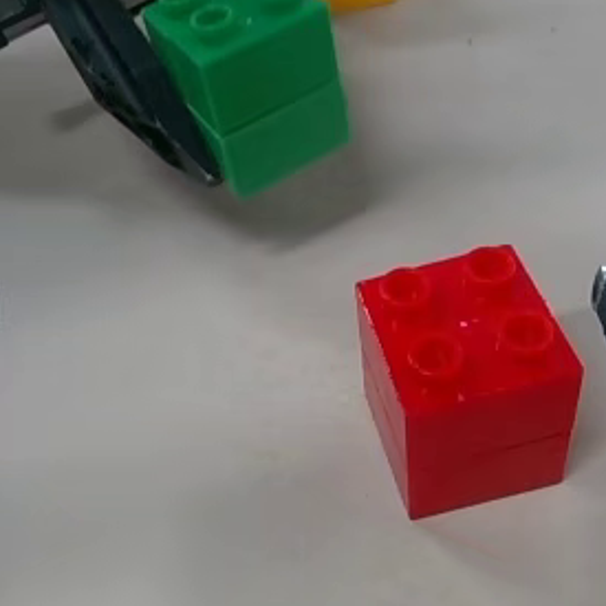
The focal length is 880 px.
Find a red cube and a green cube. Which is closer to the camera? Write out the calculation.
Red cube: pixel (472, 373), depth ≈ 13.8 cm
Green cube: pixel (241, 38), depth ≈ 17.8 cm
Compare the depths: 13.8 < 17.8
Answer: red cube
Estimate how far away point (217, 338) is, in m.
0.198
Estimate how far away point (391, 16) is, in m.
0.283
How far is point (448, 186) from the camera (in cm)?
22.1
